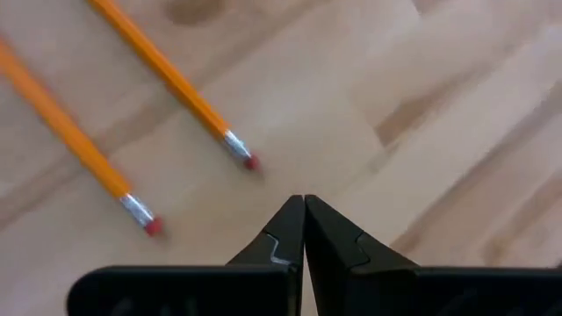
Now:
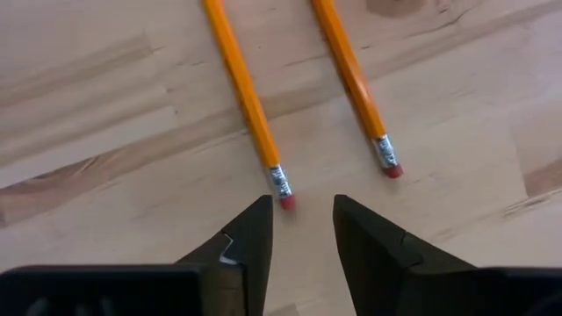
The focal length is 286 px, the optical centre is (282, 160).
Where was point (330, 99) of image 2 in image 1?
[166, 116]
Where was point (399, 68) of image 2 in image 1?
[224, 69]
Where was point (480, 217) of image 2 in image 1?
[350, 177]
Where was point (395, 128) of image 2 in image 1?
[239, 123]
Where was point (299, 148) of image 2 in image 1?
[151, 172]
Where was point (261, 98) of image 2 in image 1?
[91, 137]
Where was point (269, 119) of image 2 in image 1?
[109, 154]
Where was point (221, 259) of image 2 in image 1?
on the gripper
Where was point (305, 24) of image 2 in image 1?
[115, 54]
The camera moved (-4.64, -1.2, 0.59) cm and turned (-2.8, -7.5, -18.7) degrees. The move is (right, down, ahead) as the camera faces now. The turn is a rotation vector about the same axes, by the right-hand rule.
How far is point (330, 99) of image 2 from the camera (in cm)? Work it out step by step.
In image 1: (166, 116)
Lens distortion: small
With the camera's turn undone = (166, 116) rotated by (2.8, 7.5, 18.7) degrees = (227, 76)
Shift in x = 227 - 330 = -103 px
Pixels from centre = 227 - 282 = -55 px
Depth = (focal length × move right - pixels from centre × move ahead) / shift = (286 × (-4.64) - (-55) × 0.59) / (-103) = (-1327.04 - (-32.45)) / (-103) = -1294.59 / (-103) = 12.6 cm
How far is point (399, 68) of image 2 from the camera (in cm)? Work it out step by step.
In image 1: (224, 69)
Lens distortion: small
With the camera's turn undone = (224, 69) rotated by (2.8, 7.5, 18.7) degrees = (295, 47)
Shift in x = 295 - 399 = -104 px
Pixels from centre = 295 - 282 = 13 px
Depth = (focal length × move right - pixels from centre × move ahead) / shift = (286 × (-4.64) - 13 × 0.59) / (-104) = (-1327.04 - 7.67) / (-104) = -1334.71 / (-104) = 12.8 cm
